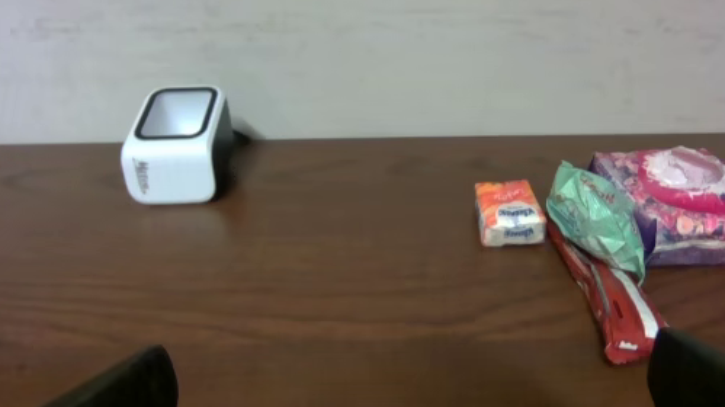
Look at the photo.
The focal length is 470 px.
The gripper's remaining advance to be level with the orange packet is 28.9 cm.
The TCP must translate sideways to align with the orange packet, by 8.8 cm right.
